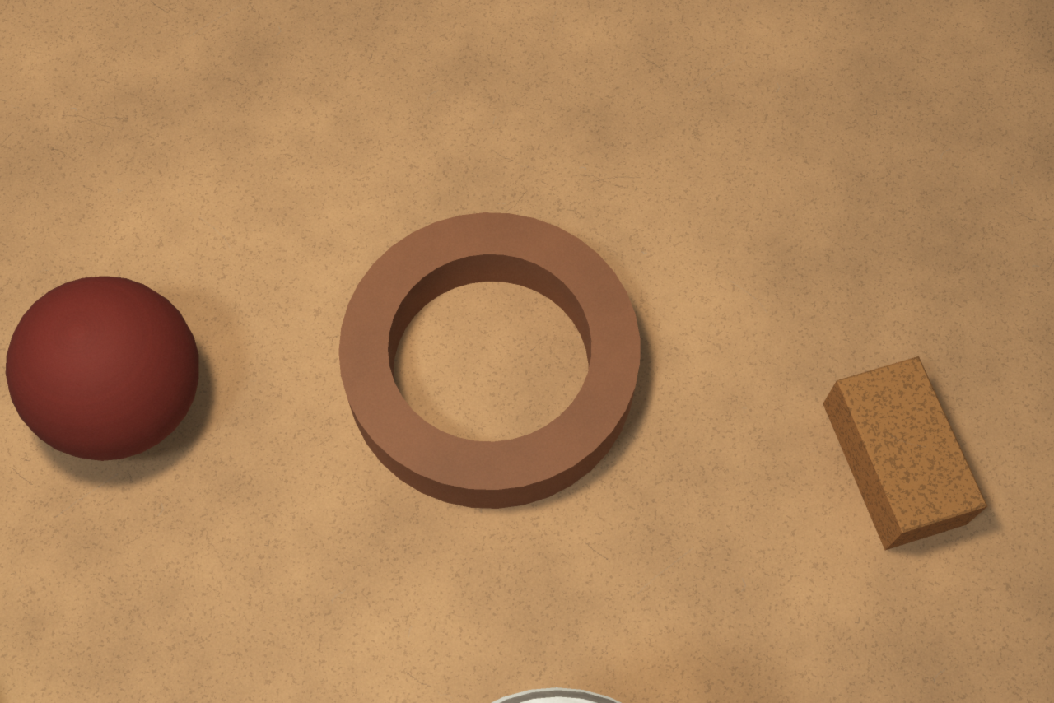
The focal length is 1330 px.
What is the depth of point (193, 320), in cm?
52.7
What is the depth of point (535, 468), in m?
0.48
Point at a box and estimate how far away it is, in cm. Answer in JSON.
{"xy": [903, 453], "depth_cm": 47.9}
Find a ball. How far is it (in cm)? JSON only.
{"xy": [102, 368], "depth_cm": 45.0}
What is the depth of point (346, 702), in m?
0.47
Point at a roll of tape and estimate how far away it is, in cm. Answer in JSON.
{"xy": [475, 261], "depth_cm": 51.6}
